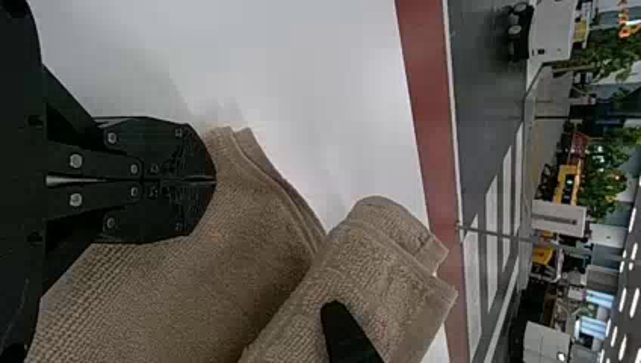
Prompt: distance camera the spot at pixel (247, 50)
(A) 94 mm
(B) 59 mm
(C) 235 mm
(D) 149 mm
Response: (C)

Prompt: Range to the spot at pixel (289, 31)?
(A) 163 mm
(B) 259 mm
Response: (B)

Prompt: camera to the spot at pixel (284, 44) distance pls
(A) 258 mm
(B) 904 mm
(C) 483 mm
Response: (A)

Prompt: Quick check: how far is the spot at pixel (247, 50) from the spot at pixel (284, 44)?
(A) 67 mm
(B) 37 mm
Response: (B)

